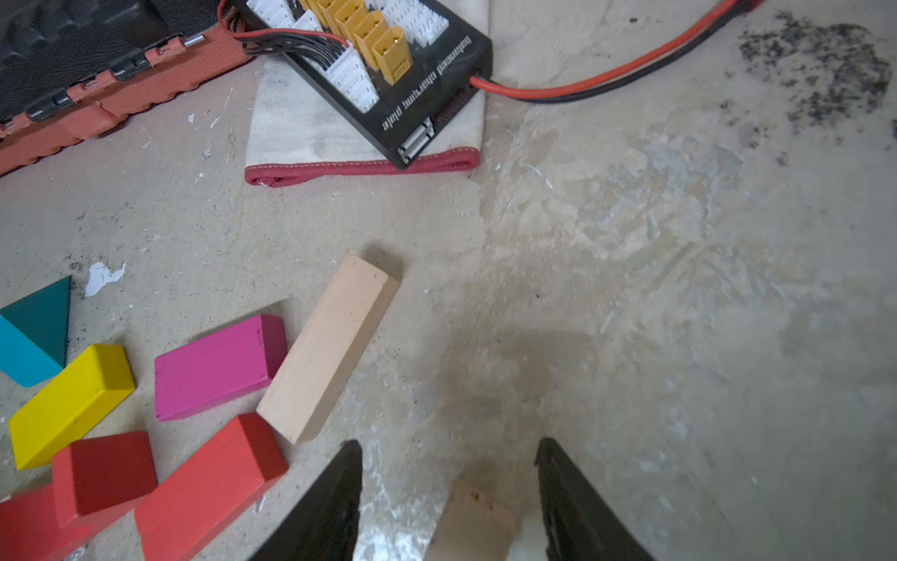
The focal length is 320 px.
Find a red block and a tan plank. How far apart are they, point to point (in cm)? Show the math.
Red block: pixel (238, 464), depth: about 13.4 cm
Tan plank: pixel (313, 375), depth: about 13.6 cm
Difference in the image plane: about 4.7 cm
Depth difference = 13.6 - 13.4 = 0.2 cm
Straight-line distance = sqrt(difference in the image plane^2 + depth difference^2) = sqrt(4.7^2 + 0.2^2) = 4.7 cm
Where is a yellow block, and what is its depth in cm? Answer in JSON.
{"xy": [95, 382], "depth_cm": 16.0}
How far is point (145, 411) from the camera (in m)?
0.167
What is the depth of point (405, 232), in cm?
15.7
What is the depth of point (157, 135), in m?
0.217
